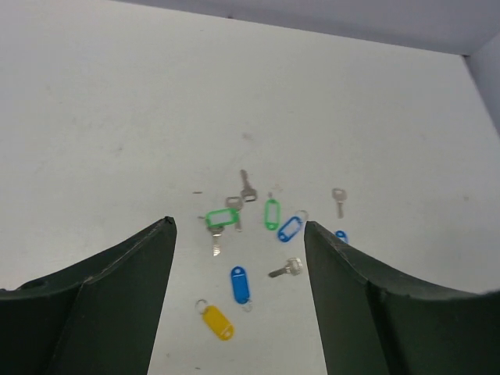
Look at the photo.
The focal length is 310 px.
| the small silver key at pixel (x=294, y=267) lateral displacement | Right: 6.9 cm |
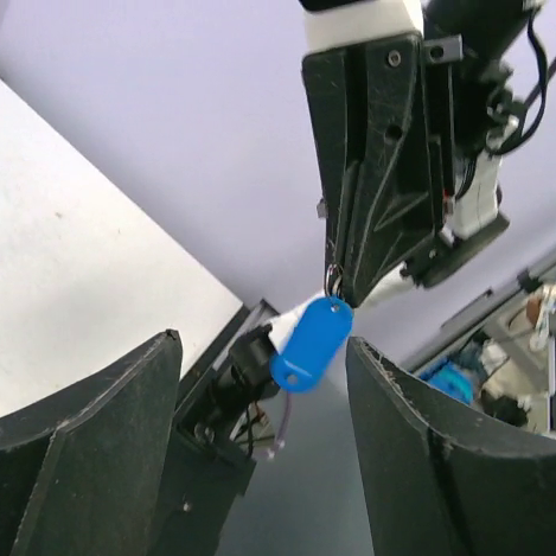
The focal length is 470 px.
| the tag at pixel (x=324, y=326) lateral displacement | Right: 2.5 cm |
